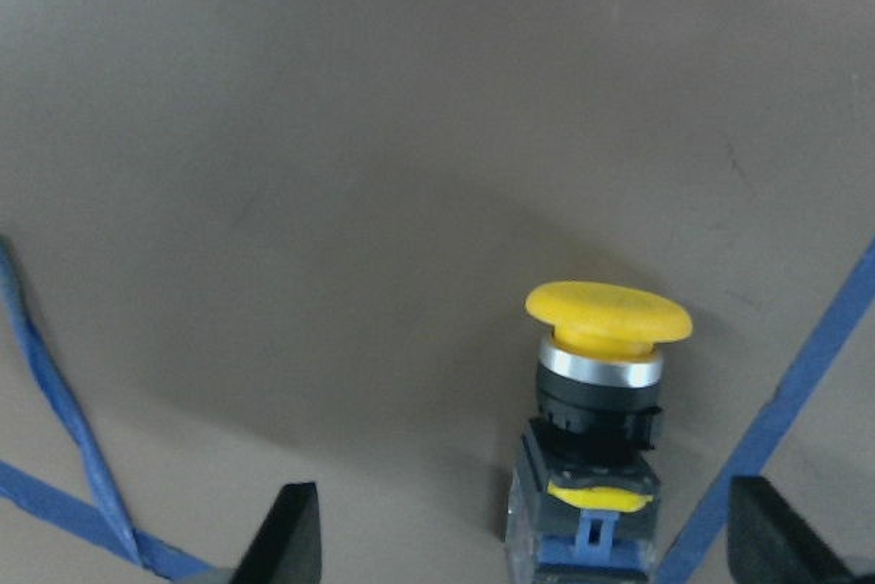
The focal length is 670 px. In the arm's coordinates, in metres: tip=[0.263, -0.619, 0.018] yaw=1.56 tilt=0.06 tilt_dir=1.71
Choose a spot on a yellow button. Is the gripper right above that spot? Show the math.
Yellow button: at (601, 323)
Going straight down, the gripper lands at: (518, 494)
Error right in the picture: about 0.018 m
Error up in the picture: about 0.043 m
Picture right, in the arm's axes = (cos(yaw), sin(yaw)) = (cos(1.56), sin(1.56)) = (0.011, 1.000)
Picture up, in the arm's axes = (-sin(yaw), cos(yaw)) = (-1.000, 0.011)
Move = error right * picture right + error up * picture up = 0.018 * (0.011, 1.000) + 0.043 * (-1.000, 0.011) = (-0.043, 0.018) m
Goal = tip + move = (0.263, -0.619) + (-0.043, 0.018) = (0.220, -0.601) m
Length of the move = sqrt((-0.043)^2 + 0.018^2) = 0.047 m
Lined up (within 0.02 m)? 0.047 >= 0.02, so no
